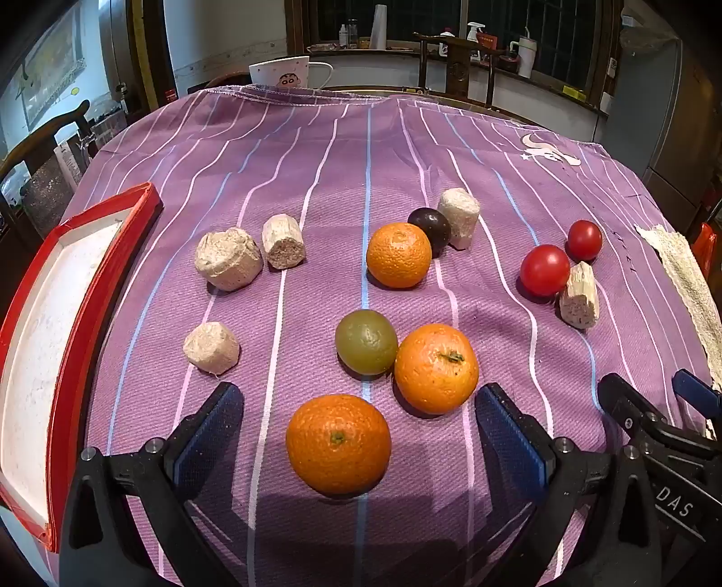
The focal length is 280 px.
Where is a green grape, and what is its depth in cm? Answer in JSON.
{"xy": [367, 341], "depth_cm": 10.6}
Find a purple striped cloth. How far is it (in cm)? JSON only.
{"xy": [347, 164], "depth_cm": 22.9}
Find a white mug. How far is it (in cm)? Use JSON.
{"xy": [289, 72], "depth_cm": 30.9}
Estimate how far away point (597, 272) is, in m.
0.154
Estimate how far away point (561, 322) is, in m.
0.131
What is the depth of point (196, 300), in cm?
14.1
